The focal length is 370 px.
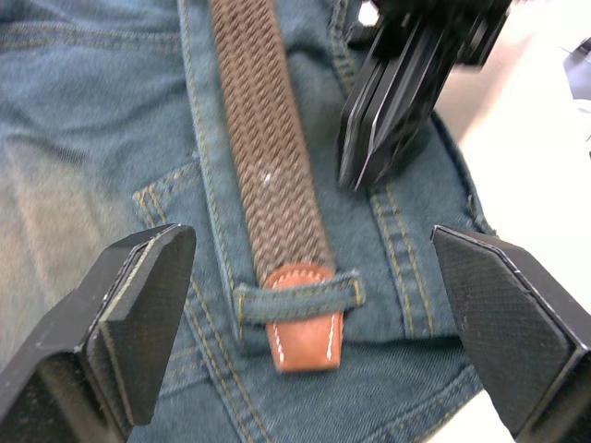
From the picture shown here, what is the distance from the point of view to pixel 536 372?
0.062 meters

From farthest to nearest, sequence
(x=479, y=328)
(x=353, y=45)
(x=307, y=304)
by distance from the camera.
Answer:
1. (x=353, y=45)
2. (x=307, y=304)
3. (x=479, y=328)

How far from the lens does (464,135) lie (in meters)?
0.174

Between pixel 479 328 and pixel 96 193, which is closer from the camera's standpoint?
pixel 479 328

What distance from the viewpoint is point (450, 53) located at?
132 millimetres

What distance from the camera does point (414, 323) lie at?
121 mm

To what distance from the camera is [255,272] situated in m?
0.125

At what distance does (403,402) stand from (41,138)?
6.62 inches

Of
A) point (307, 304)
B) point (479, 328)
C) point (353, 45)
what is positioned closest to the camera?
point (479, 328)

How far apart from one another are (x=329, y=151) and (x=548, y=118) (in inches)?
4.69

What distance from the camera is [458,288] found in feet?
0.294

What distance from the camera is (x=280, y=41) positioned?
156mm

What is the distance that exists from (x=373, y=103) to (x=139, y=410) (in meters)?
0.117

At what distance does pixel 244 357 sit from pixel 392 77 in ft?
0.369

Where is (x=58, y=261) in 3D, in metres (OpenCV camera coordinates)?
(-0.086, 0.015, 0.131)

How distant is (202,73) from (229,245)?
0.248ft

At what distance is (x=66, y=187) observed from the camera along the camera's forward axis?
14.0 cm

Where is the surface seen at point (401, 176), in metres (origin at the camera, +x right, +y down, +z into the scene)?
(0.043, -0.018, 0.146)

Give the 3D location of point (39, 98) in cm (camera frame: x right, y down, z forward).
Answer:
(-10.5, -5.0, 14.8)

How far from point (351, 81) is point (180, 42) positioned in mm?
78

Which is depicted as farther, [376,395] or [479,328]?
[376,395]

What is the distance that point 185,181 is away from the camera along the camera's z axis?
0.143 meters
